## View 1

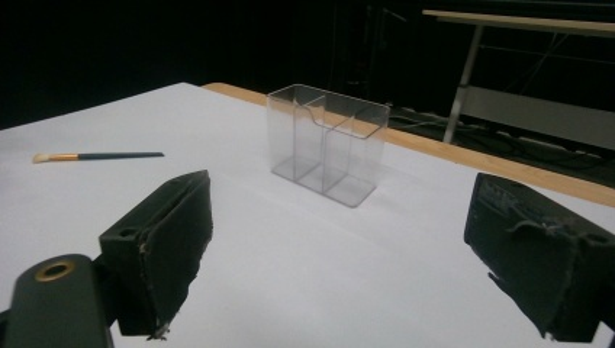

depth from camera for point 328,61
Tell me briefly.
About 157.3 cm.
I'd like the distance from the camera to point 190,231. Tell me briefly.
Its depth is about 7.9 cm.
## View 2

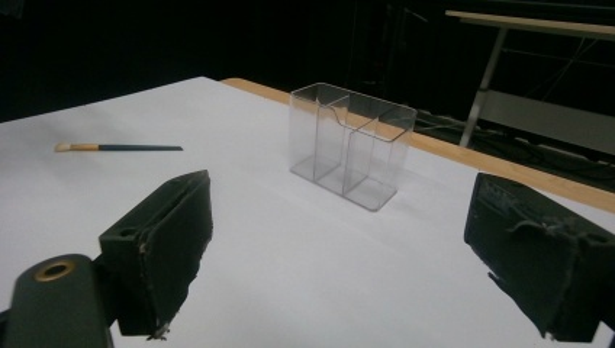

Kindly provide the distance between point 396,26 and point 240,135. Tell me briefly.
approx 132.7 cm
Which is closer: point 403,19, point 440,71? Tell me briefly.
Point 403,19 sits closer.
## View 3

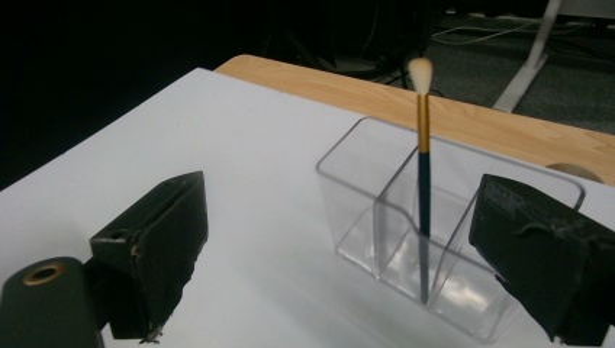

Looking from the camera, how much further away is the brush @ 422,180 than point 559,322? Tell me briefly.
13.1 cm more distance.
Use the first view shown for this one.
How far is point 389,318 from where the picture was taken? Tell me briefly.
Roughly 23.8 cm from the viewpoint.
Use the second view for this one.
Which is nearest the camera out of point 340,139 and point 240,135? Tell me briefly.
Point 340,139, I think.
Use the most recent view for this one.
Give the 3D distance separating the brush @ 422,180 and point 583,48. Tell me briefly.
It comes to 185.1 cm.
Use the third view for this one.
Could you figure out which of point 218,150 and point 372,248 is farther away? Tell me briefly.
I'd go with point 218,150.
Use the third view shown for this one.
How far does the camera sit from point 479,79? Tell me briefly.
Its depth is about 146.7 cm.
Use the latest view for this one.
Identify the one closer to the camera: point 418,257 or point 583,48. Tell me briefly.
Point 418,257 is in front.
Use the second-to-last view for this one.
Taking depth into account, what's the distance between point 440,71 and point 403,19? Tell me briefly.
Straight line: 68.7 cm.
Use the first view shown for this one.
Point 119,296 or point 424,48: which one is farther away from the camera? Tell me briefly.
Point 424,48 is more distant.
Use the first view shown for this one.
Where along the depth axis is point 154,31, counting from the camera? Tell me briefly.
117.8 cm or so.
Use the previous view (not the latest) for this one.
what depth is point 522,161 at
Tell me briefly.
Approximately 174.6 cm.
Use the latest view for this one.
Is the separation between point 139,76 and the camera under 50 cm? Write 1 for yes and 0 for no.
0
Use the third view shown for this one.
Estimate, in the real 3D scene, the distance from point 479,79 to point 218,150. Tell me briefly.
The distance is about 147.6 cm.
